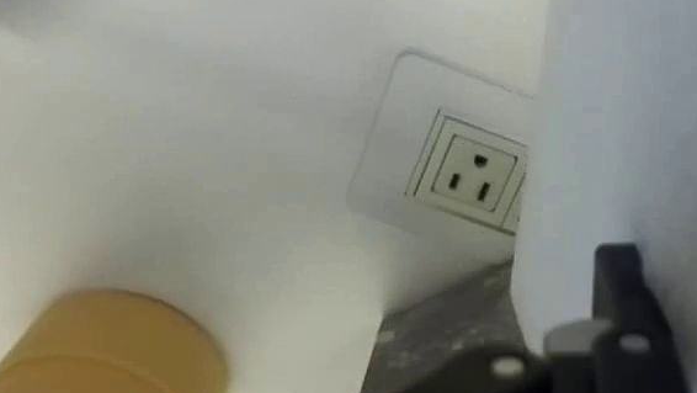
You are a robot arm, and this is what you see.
sensor-to-pixel (x=14, y=74) distance	0.38 m.
straight-line distance pixel (x=14, y=74) to pixel (x=304, y=292)	0.14 m.
closer to camera (pixel (x=485, y=381) vs pixel (x=254, y=240))	Pixel (x=485, y=381).
distance between pixel (x=485, y=381) and pixel (x=475, y=107)	0.25 m.
pixel (x=257, y=265) camera depth	0.40 m.
straight-line distance pixel (x=257, y=265) to pixel (x=166, y=343)	0.05 m.
pixel (x=475, y=107) vs pixel (x=304, y=292) farther	Pixel (x=304, y=292).
pixel (x=166, y=343) distance from lens	0.40 m.
